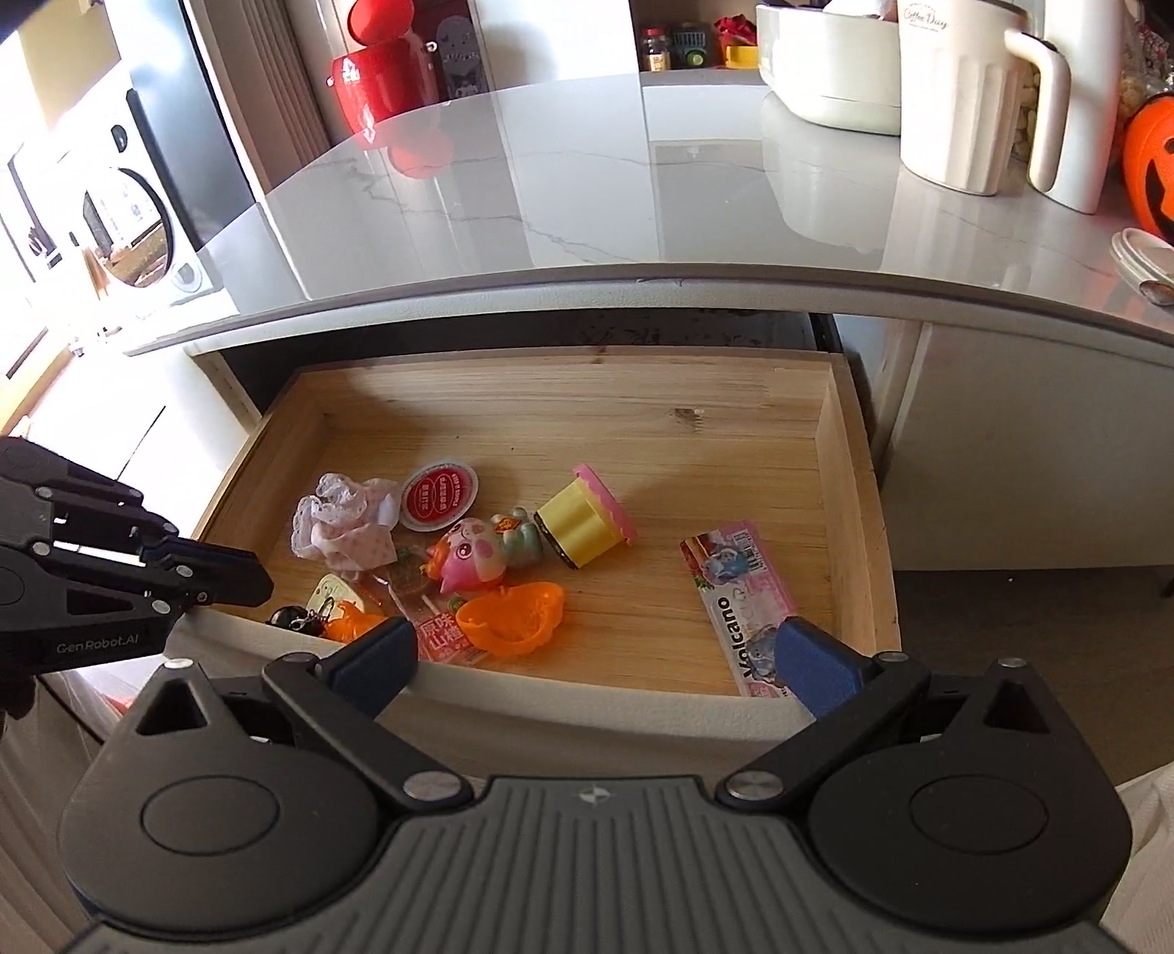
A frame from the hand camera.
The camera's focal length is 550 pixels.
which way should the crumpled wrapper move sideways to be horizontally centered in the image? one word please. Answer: Right.
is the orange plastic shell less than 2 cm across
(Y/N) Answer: N.
